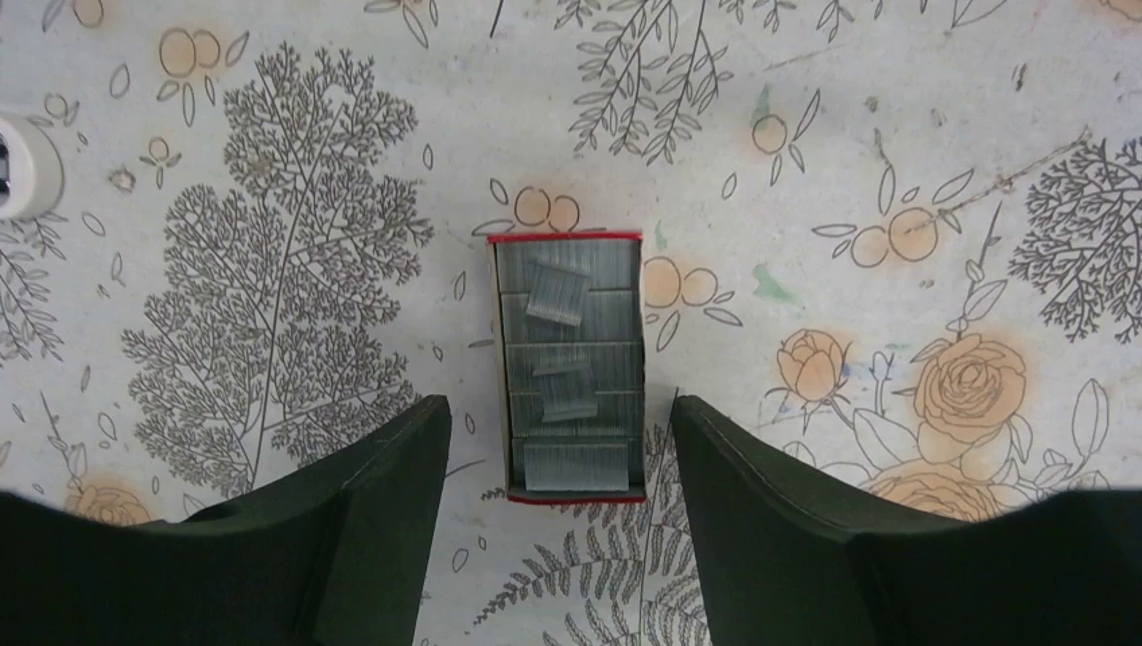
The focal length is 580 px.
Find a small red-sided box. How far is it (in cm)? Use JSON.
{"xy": [564, 275], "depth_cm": 14.3}
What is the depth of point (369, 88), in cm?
14.0
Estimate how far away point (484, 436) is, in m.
0.160
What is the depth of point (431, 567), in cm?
17.2
